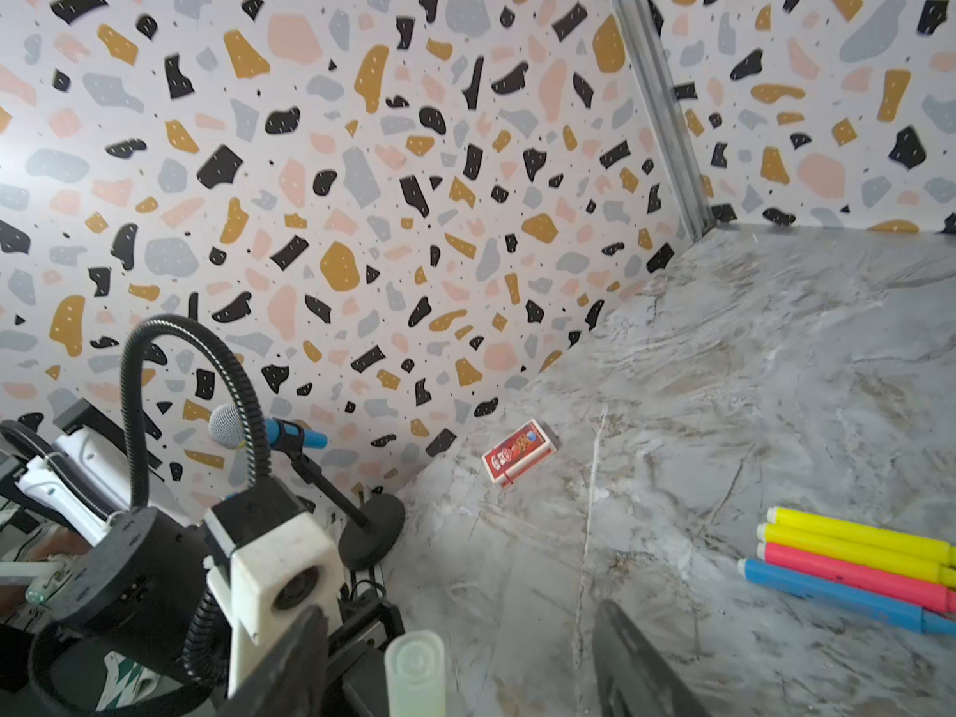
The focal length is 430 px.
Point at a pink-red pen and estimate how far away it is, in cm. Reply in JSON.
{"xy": [935, 597], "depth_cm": 26.1}
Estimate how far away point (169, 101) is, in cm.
52.7
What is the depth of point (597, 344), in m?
0.661
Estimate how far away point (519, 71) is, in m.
0.618
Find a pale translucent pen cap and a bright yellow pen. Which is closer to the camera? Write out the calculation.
Pale translucent pen cap: at (415, 661), depth ≈ 11.3 cm
Bright yellow pen: at (910, 544), depth ≈ 28.4 cm
Depths: 11.3 < 28.4
Closer: pale translucent pen cap
